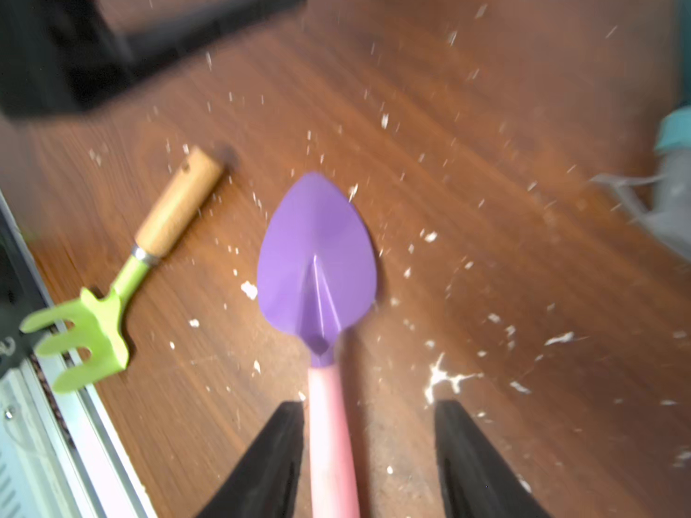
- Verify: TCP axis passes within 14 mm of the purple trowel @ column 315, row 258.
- No
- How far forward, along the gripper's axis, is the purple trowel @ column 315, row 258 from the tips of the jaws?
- Around 121 mm
